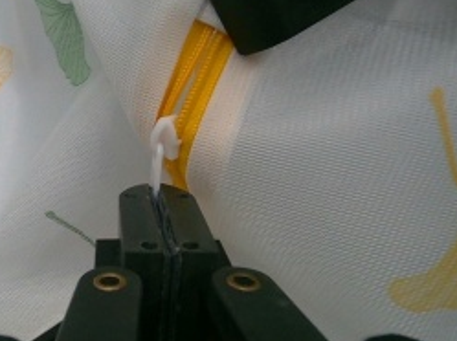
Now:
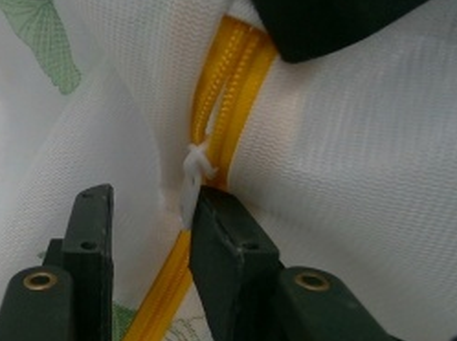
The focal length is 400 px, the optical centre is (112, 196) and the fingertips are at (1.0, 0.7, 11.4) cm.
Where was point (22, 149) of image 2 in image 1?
[35, 131]
